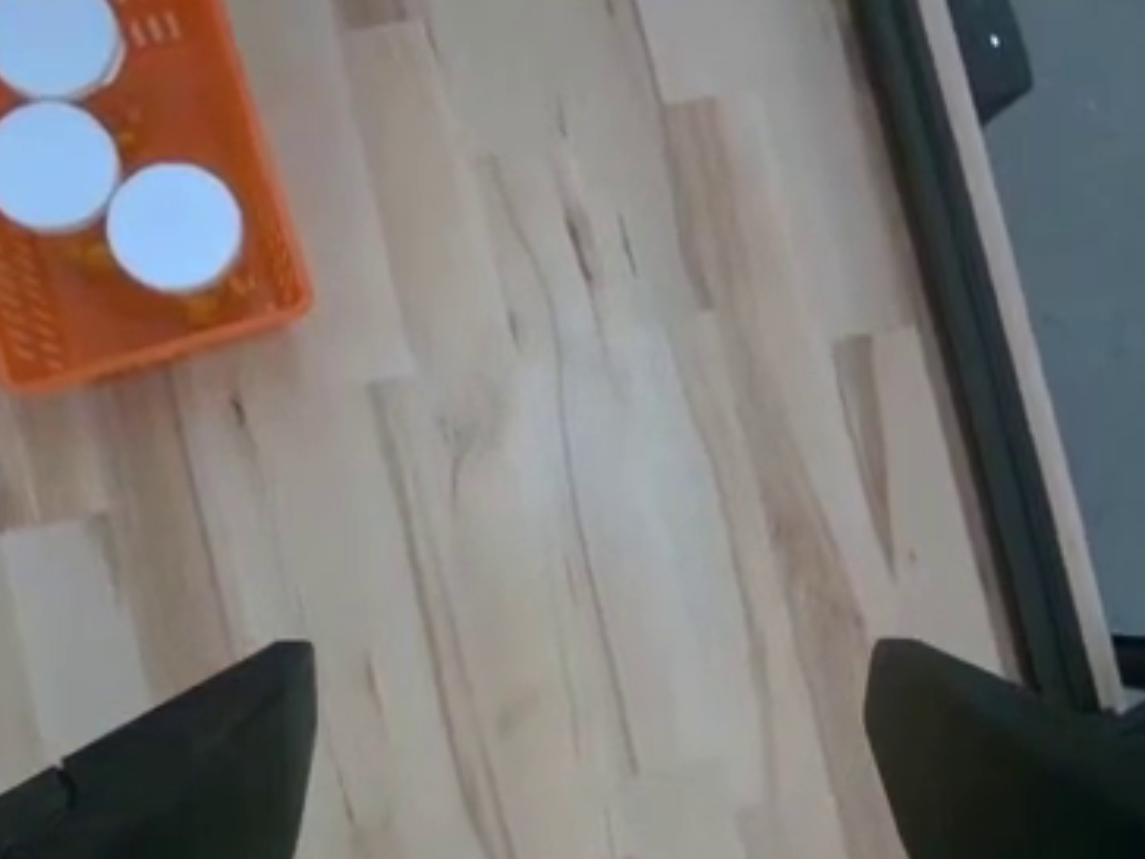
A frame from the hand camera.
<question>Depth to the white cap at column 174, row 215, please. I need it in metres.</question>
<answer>I'd estimate 0.348 metres.</answer>
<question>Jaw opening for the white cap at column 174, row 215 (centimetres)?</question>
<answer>Something like 4.4 centimetres.</answer>
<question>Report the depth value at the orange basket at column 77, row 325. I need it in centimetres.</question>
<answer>It's 40.6 centimetres away.</answer>
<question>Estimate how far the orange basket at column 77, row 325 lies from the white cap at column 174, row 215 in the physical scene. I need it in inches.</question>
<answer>Around 3.4 inches.</answer>
